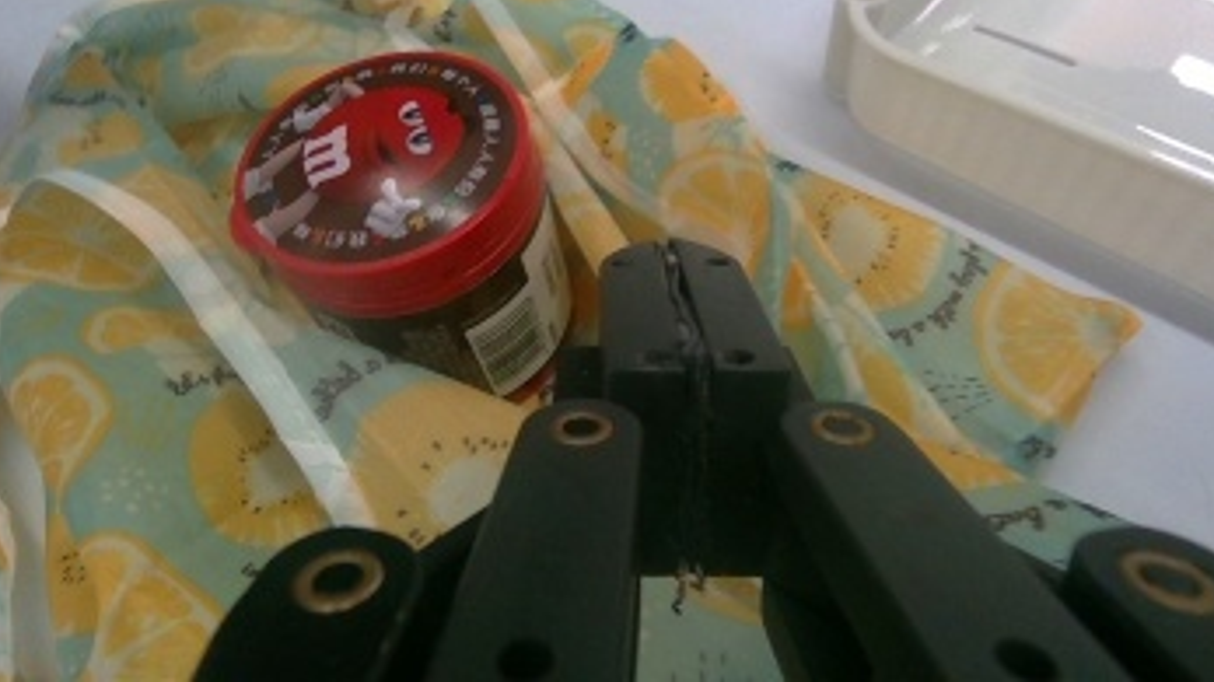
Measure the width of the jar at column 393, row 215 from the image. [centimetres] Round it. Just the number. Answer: 7
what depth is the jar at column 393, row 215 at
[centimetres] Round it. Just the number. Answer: 15
